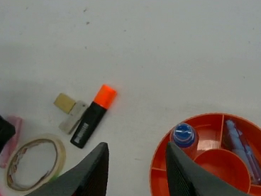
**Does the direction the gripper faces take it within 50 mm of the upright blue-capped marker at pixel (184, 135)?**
no

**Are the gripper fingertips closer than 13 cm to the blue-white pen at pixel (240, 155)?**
no

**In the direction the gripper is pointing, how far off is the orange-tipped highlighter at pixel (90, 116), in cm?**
18.4 cm

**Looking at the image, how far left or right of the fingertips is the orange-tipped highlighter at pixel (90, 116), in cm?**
left by 7.5 cm

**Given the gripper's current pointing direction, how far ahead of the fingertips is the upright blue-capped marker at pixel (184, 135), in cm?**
7.2 cm

